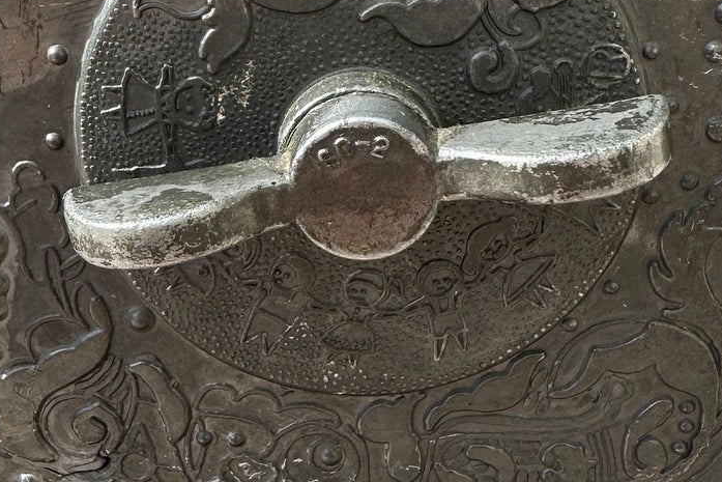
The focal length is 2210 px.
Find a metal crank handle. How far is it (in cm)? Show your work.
Position in the image: (366, 173)
Opposite edges: (66, 221), (665, 132)
Apparent size = sqrt((665 - 66)**2 + (221 - 132)**2) = 606 px
Physical size ~ 6.3 cm
Distance from the camera = focal length * physical size / apparent size = 2210 * 6.3 / 606 = 23.0 cm
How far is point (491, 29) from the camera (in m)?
0.236
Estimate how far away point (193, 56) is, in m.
0.239
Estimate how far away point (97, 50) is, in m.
0.241
